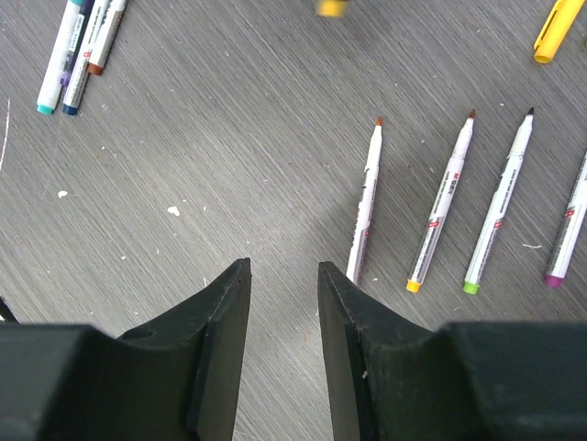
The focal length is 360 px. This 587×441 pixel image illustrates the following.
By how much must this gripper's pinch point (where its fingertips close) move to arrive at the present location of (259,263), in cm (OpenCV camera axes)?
(-2.1, 1.3, 13.9)

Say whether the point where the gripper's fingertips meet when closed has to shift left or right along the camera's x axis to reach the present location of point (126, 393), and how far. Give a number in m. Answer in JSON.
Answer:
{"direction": "left", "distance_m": 0.018}

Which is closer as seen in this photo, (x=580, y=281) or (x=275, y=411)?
(x=580, y=281)

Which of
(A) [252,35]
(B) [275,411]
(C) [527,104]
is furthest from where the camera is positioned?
(B) [275,411]

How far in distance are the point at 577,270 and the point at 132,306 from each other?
34.6cm

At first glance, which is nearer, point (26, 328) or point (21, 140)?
point (26, 328)

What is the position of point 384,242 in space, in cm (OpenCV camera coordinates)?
(7.2, 1.3, 27.1)

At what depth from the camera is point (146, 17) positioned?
0.29 meters

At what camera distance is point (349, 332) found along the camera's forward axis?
0.249 ft

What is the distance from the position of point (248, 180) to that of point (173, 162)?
0.212ft

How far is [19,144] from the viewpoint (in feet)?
1.04

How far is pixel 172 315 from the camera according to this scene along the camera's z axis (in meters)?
0.09

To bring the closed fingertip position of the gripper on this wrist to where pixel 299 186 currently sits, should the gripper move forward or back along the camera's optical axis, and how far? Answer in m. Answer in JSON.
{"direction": "forward", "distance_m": 0.129}

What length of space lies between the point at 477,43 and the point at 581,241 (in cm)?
15.5

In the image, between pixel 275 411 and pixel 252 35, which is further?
pixel 275 411

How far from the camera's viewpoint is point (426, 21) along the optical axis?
0.25m

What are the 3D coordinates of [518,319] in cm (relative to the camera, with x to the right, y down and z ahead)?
(16.7, 6.9, 25.9)

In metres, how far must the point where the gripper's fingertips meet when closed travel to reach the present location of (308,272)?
0.14

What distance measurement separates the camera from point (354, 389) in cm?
6.5

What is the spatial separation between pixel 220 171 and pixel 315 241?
94 mm

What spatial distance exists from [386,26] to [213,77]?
136 millimetres

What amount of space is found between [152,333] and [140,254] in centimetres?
25.2

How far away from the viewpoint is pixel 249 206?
0.940 ft

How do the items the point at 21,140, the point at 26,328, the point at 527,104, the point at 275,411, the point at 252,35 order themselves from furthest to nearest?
the point at 21,140
the point at 275,411
the point at 252,35
the point at 527,104
the point at 26,328

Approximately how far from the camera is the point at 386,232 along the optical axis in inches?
10.63

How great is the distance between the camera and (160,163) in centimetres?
29.6

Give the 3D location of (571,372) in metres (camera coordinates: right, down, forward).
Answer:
(0.025, 0.013, 0.031)
